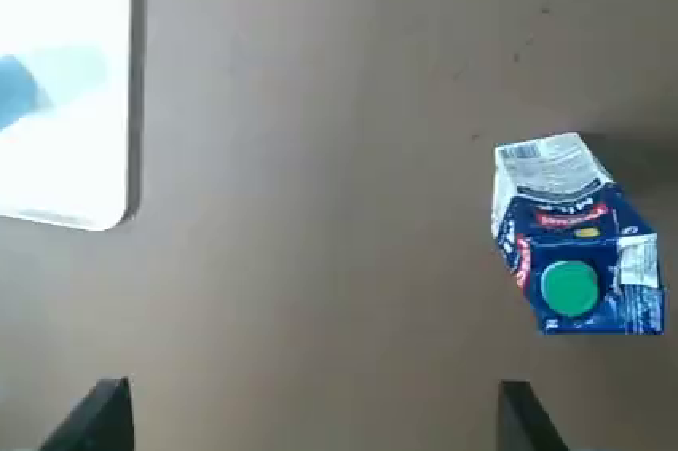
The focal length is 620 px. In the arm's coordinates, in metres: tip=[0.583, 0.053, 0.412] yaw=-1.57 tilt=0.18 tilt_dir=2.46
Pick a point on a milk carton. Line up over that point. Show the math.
Milk carton: pixel (576, 239)
Spot straight below the gripper: (397, 117)
Offset right in the picture ≈ 0.114 m
Offset up in the picture ≈ -0.039 m
Picture right, in the arm's axes = (cos(yaw), sin(yaw)) = (cos(-1.57), sin(-1.57)) = (0.001, -1.000)
Picture up, in the arm's axes = (-sin(yaw), cos(yaw)) = (1.000, 0.001)
Move = offset right × picture right + offset up × picture up = 0.114 × (0.001, -1.000) + (-0.039) × (1.000, 0.001) = (-0.039, -0.114) m
Target = tip + move = (0.583, 0.053) + (-0.039, -0.114) = (0.544, -0.061) m
Length of the move = √((-0.039)² + (-0.114)²) = 0.120 m
Lined up before moving (within 0.02 m)? 0.120 ≥ 0.02, so no
